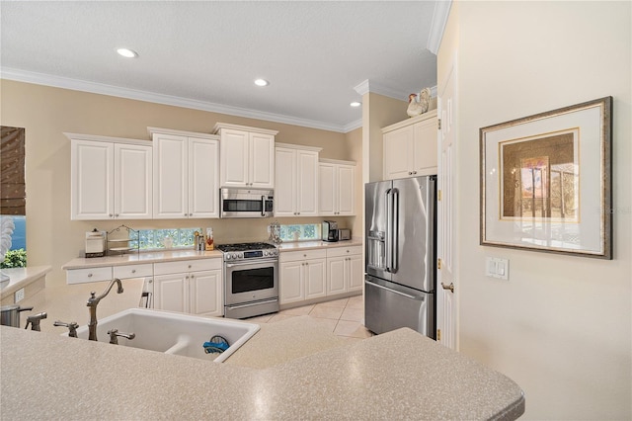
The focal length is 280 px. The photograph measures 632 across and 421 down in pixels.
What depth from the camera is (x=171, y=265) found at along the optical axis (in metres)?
3.21

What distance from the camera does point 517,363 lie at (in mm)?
1397

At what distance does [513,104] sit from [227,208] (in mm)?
3192

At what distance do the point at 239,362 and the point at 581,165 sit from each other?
1.53 m

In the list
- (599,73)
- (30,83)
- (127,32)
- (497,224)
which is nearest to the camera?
(599,73)

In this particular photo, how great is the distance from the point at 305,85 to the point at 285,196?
1.56 metres

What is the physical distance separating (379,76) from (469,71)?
5.53 feet

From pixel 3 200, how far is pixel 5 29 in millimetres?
1667

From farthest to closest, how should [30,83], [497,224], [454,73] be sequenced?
1. [30,83]
2. [454,73]
3. [497,224]

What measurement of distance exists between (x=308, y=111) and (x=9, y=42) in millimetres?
3165

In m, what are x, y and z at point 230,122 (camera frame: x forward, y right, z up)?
(4.17, -1.25, 1.30)

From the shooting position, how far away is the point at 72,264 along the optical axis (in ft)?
9.42

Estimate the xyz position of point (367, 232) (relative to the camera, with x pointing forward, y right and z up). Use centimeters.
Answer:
(320, 58, -25)

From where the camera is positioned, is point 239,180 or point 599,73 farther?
point 239,180

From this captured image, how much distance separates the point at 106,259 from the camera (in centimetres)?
311

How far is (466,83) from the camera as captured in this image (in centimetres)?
165

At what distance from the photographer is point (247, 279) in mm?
3619

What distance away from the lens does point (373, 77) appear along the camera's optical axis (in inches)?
126

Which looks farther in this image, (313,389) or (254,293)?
(254,293)

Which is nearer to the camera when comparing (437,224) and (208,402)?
(208,402)

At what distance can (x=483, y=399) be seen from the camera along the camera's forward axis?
52 cm

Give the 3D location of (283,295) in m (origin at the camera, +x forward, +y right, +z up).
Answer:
(3.88, -0.44, -1.17)

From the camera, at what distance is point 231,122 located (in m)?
4.18
